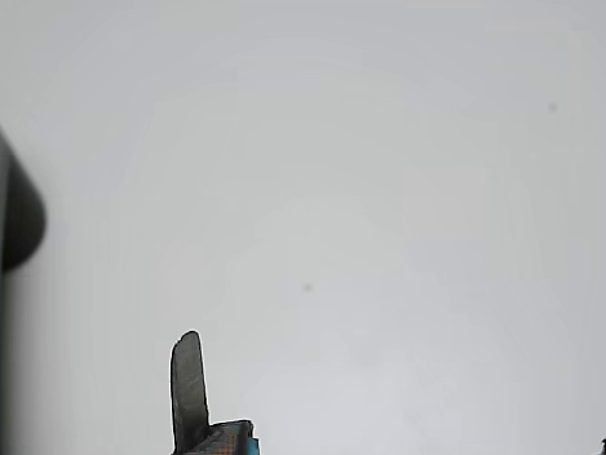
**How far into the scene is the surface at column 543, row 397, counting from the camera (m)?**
Maybe 0.285 m.

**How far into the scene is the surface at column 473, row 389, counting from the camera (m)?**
Maybe 0.289 m.

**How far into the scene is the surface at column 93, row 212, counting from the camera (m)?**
Maybe 0.336 m.

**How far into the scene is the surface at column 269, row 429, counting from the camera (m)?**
Maybe 0.289 m.

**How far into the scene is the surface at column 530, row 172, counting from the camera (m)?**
Maybe 0.328 m.

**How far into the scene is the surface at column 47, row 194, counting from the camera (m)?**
Maybe 0.342 m.

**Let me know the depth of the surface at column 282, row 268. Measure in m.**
The surface at column 282, row 268 sits about 0.317 m away.

